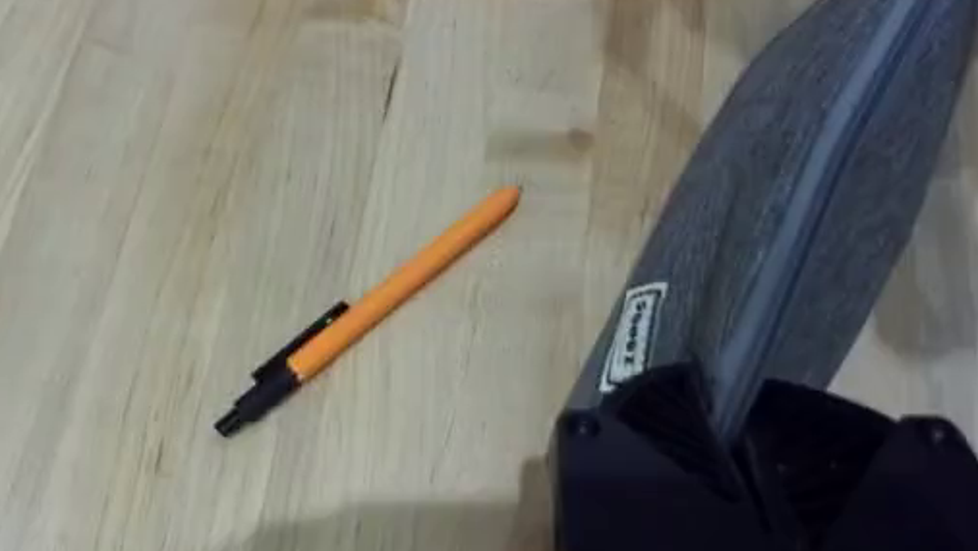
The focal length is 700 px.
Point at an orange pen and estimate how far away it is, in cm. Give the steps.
Position in the image: (348, 319)
Edges: (216, 429), (511, 188)
Apparent size = √((511 − 216)² + (429 − 188)²) = 381 px
Real size ≈ 14.4 cm
Distance from the camera = focal length × real size ÷ apparent size = 700 × 14.4 ÷ 381 = 26.5 cm
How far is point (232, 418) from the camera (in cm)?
25.3
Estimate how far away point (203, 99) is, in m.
0.30
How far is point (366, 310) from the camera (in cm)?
26.6
